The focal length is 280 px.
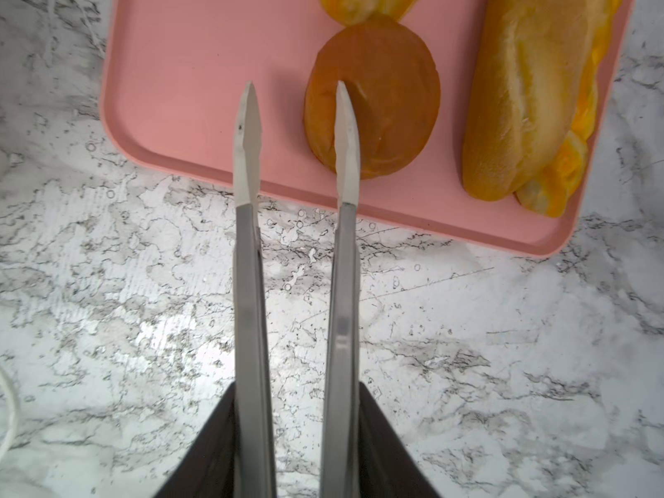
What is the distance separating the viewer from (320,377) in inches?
9.31

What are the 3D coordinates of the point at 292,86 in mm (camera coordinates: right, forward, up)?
(-30, 197, 111)

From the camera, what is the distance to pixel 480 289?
270 mm

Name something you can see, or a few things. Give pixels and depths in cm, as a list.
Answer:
- round brown bun (383,99): 16.2 cm
- pink tray (181,86): 17.6 cm

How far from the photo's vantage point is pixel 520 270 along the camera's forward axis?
0.280 metres

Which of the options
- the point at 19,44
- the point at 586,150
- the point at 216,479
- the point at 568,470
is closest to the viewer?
the point at 216,479

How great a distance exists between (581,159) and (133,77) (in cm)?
33.2

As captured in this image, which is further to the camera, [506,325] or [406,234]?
[506,325]

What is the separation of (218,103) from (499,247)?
247 millimetres

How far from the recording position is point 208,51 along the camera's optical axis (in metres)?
0.178

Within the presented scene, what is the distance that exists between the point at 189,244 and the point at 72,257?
0.254 ft

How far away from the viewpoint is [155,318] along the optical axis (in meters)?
0.193

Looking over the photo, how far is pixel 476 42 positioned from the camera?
0.234 metres

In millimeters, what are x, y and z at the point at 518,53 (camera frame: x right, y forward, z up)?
(123, 198, 122)

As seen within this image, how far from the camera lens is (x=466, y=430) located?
0.940ft

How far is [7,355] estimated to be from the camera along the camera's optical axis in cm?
16.8

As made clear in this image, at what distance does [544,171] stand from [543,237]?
0.066 meters

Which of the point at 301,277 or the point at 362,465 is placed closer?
the point at 362,465
